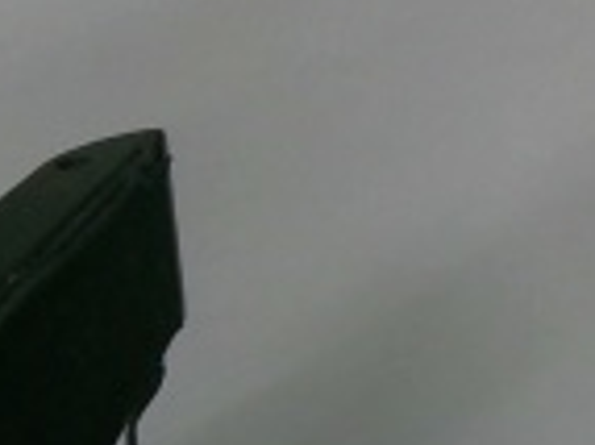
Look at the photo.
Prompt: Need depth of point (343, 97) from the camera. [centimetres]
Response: 16.9

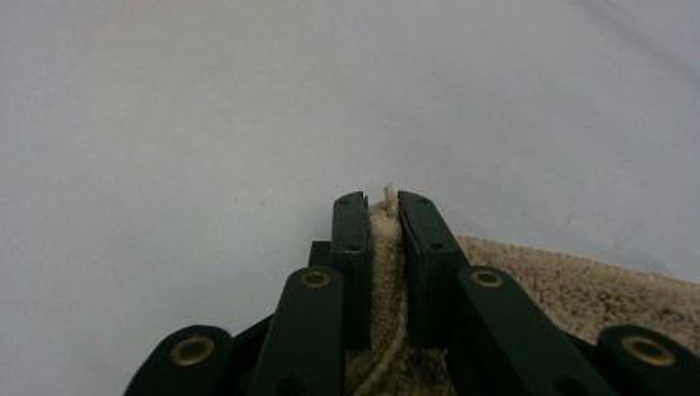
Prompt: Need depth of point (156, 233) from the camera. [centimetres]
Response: 11.4

